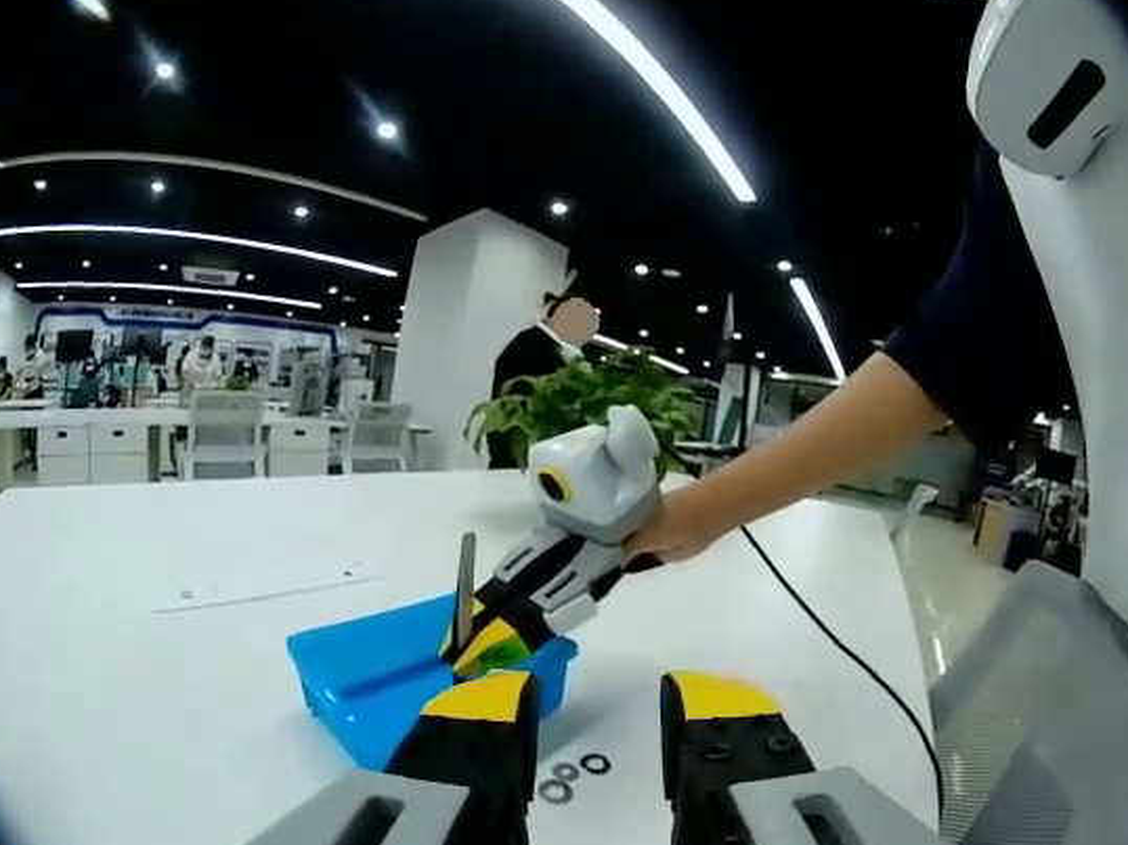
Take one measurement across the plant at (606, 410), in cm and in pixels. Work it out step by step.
Actual size ≈ 40.8 cm
Endpoints: (477, 405), (697, 415)
Size in pixels = √((697 - 477)² + (415 - 405)²) = 220 px
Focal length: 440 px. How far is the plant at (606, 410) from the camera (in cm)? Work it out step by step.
Depth = focal length · actual size / size in pixels = 440 · 40.8 / 220 = 81.6 cm
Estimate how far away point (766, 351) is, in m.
5.341
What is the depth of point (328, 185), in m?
2.626
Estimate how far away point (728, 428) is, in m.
2.124
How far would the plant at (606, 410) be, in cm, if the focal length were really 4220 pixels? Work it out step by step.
Depth = focal length · actual size / size in pixels = 4220 · 40.8 / 220 = 782.6 cm
